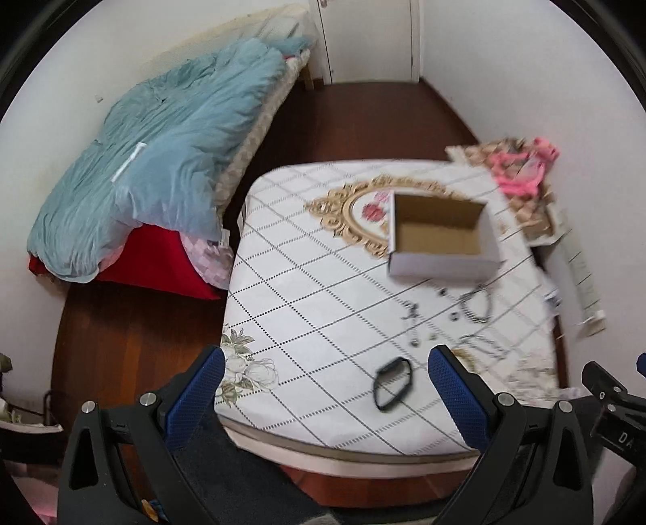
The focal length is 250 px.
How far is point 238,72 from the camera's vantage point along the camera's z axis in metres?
0.823

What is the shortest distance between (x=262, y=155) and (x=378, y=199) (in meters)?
1.158

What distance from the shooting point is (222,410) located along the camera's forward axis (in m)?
0.316

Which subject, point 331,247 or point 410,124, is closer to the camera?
point 331,247

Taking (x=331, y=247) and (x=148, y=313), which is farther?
(x=148, y=313)

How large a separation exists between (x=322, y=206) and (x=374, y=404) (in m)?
0.364

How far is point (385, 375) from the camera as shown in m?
0.316

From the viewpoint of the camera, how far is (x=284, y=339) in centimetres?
36.2

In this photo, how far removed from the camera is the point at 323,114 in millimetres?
1532

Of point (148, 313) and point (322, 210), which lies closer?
point (322, 210)

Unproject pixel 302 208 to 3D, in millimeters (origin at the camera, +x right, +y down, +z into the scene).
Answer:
(-44, -132, 483)

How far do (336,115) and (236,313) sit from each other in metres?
1.646

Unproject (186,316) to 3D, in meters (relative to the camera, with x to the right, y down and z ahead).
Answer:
(-0.572, 0.176, 0.905)

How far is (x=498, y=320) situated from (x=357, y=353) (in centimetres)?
23.5

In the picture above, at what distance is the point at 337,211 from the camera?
1.529ft

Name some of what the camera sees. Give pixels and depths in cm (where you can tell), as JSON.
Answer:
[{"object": "blue duvet", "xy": [161, 161], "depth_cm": 41.2}, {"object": "door", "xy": [367, 36]}, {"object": "patterned table", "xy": [306, 299], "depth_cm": 38.8}, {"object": "empty open cardboard box", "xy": [437, 238], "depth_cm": 40.5}, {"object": "black band", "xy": [393, 383]}, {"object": "heavy silver chain", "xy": [477, 304]}]

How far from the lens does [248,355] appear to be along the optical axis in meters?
0.355

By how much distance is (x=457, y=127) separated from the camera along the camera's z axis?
1.314 m
